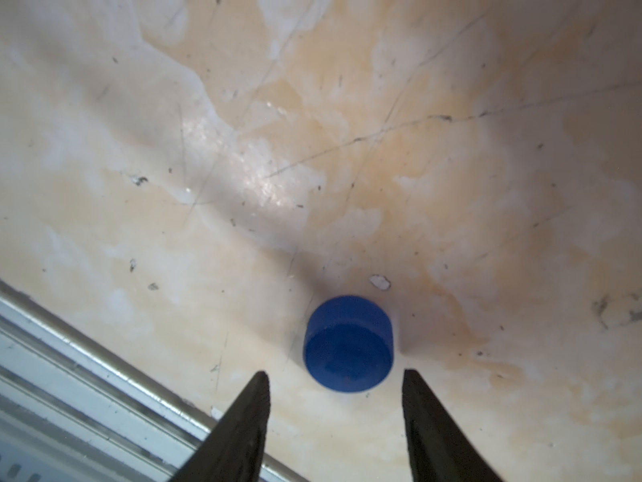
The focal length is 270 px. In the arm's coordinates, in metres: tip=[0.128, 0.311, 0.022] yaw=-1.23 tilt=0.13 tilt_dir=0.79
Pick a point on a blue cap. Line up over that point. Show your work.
Blue cap: pixel (350, 345)
Going straight down, the gripper lands at: (338, 391)
Error right in the image: about 0.004 m
Error up in the image: about 0.019 m
Image right, in the arm's axes = (cos(yaw), sin(yaw)) = (cos(-1.23), sin(-1.23)) = (0.334, -0.942)
Image up, in the arm's axes = (-sin(yaw), cos(yaw)) = (0.942, 0.334)
Move = error right * image right + error up * image up = 0.004 * (0.334, -0.942) + 0.019 * (0.942, 0.334) = (0.019, 0.003) m
Target = tip + move = (0.128, 0.311) + (0.019, 0.003) = (0.147, 0.314) m
Length of the move = sqrt(0.019^2 + 0.003^2) = 0.019 m
Already lined up (within 0.02 m)? 0.019 < 0.02, so yes
